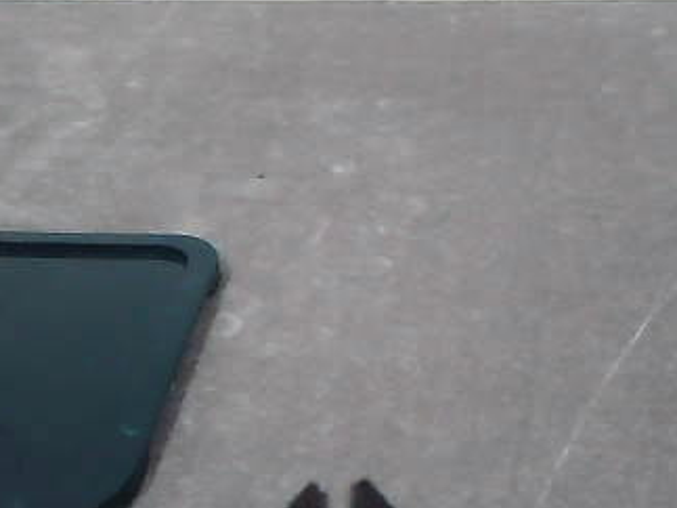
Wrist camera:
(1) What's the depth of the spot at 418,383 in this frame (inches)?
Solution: 12.9 inches.
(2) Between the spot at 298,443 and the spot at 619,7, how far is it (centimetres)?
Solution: 48.6 centimetres.
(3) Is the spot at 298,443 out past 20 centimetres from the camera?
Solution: Yes.
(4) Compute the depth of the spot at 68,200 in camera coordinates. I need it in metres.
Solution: 0.449 metres.
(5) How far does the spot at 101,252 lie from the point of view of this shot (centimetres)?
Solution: 40.0 centimetres.
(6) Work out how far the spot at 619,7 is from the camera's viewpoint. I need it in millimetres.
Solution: 674 millimetres.
